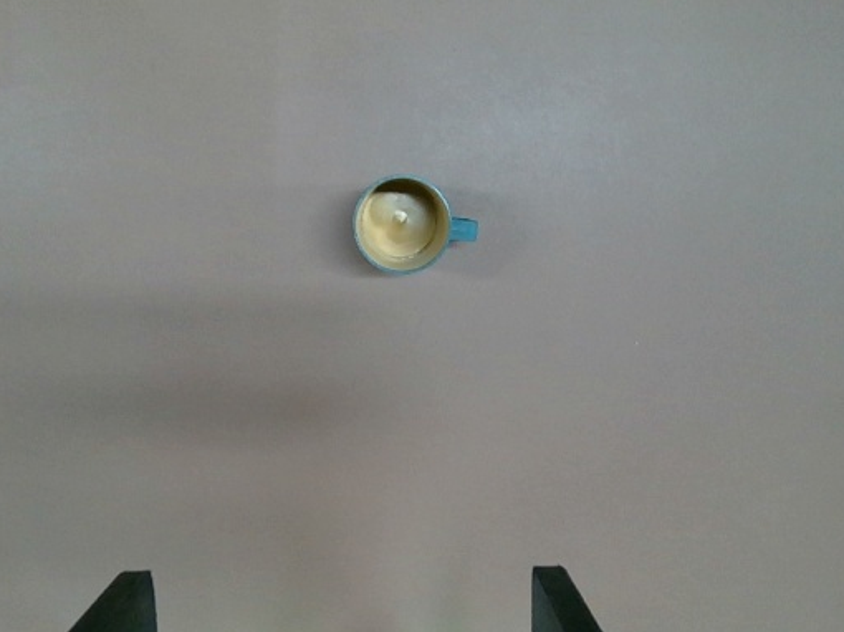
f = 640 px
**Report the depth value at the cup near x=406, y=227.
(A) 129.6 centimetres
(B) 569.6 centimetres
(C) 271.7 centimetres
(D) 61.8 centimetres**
D

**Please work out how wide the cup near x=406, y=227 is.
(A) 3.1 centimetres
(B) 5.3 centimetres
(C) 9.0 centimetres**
C

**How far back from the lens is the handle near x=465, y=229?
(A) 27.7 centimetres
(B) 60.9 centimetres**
B

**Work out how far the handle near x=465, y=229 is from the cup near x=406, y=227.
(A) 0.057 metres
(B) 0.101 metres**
A

